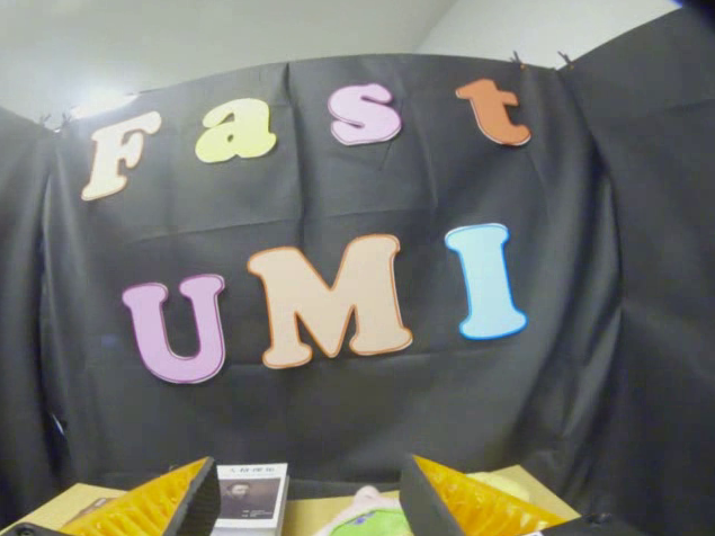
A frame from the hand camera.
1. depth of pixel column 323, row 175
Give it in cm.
89.4
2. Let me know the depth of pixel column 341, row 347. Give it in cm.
80.5
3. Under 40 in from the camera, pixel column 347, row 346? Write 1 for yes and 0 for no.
1
